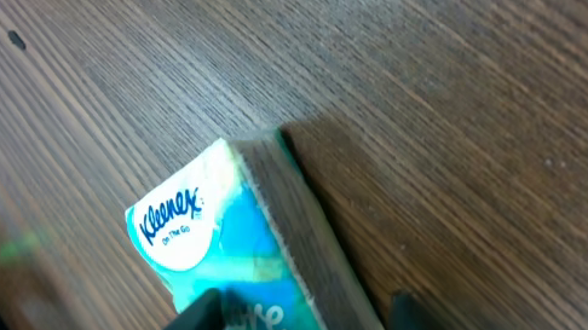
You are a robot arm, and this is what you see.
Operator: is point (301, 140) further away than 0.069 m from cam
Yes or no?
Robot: Yes
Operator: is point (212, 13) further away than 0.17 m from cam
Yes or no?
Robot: No
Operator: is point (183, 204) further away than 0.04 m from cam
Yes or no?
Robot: Yes
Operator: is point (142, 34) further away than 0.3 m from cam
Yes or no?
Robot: No
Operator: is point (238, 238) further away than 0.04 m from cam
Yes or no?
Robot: Yes
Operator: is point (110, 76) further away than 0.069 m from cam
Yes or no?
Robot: Yes
